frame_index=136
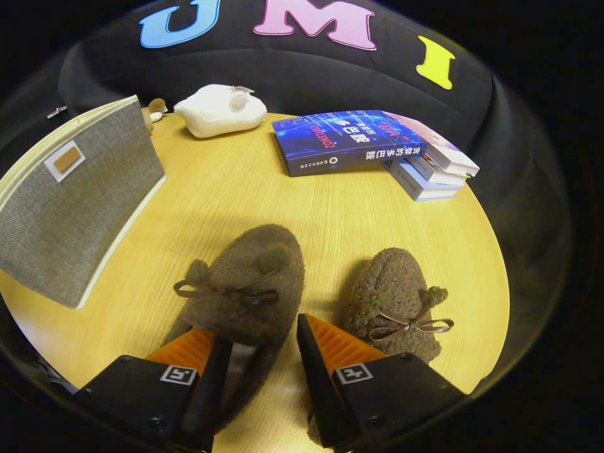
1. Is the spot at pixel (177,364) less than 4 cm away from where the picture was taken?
No
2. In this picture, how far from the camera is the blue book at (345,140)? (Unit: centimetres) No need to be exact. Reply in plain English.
In camera coordinates, the blue book at (345,140) has a depth of 32 cm.
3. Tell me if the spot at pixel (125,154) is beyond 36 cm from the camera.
No
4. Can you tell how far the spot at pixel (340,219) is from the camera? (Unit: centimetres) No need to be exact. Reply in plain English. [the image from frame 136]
The spot at pixel (340,219) has a depth from the camera of 28 cm.
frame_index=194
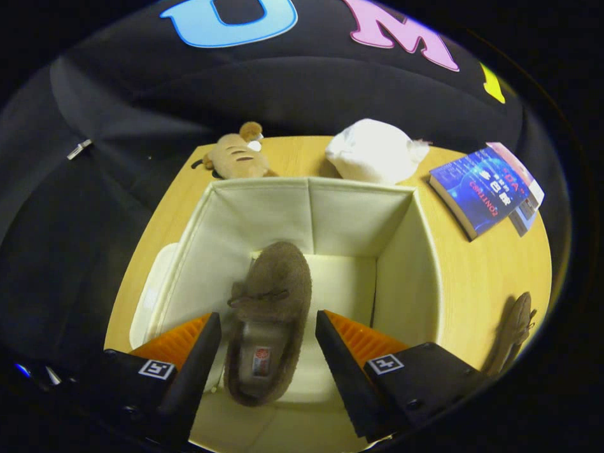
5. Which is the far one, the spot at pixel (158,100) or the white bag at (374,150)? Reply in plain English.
Looking at the spot at pixel (158,100) and the white bag at (374,150), the one further back is the spot at pixel (158,100).
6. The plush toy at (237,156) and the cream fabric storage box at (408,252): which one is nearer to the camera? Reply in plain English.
Of the plush toy at (237,156) and the cream fabric storage box at (408,252), the one in front from the camera's view is the cream fabric storage box.
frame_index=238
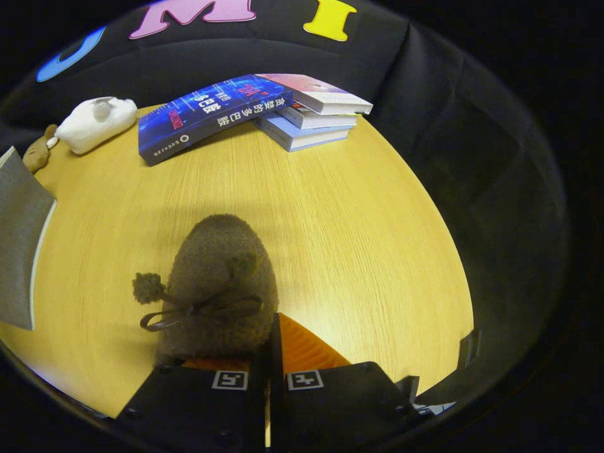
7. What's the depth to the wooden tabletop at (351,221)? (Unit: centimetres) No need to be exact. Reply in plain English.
The camera sees the wooden tabletop at (351,221) at a depth of 27 cm.
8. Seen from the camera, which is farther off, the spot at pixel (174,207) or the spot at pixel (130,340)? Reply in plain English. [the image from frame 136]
Comparing the spot at pixel (174,207) with the spot at pixel (130,340), the object at greater depth is the spot at pixel (174,207).
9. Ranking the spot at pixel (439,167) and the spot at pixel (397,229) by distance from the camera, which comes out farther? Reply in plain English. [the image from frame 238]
Between the spot at pixel (439,167) and the spot at pixel (397,229), the greater distance from the camera belongs to the spot at pixel (439,167).
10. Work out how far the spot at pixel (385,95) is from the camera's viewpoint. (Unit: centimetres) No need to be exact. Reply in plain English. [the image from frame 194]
The spot at pixel (385,95) has a depth from the camera of 41 cm.
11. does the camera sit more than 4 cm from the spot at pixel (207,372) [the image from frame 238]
Yes
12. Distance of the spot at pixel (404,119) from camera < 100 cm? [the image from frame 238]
Yes
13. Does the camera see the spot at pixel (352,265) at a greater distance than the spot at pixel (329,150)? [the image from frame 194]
No
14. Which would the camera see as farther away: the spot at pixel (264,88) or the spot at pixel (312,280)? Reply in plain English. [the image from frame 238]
Between the spot at pixel (312,280) and the spot at pixel (264,88), the one that lies farther from the camera is the spot at pixel (264,88).
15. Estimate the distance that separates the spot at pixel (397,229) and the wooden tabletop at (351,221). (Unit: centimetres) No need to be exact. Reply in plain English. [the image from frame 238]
The Euclidean distance from the spot at pixel (397,229) to the wooden tabletop at (351,221) measures 8 cm.
